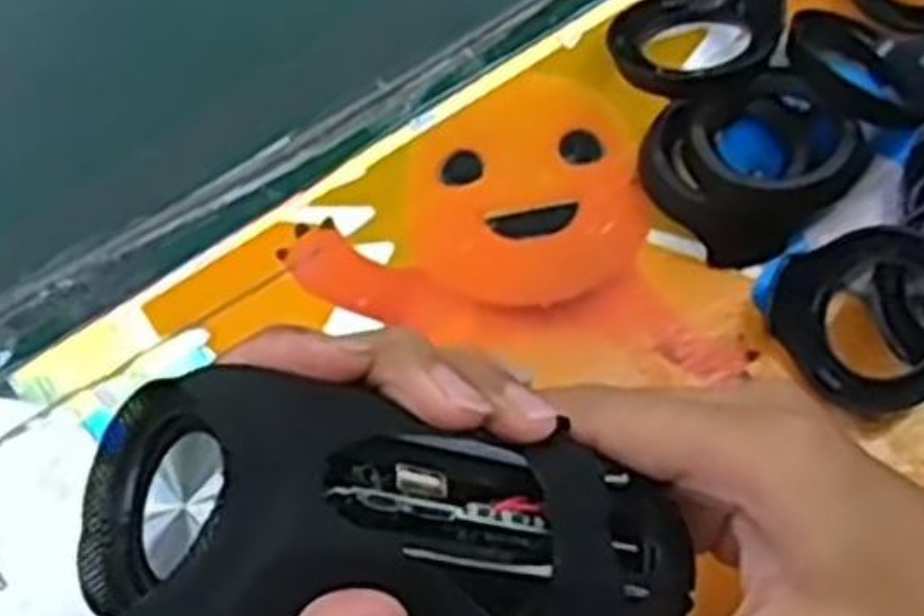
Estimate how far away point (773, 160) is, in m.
0.43
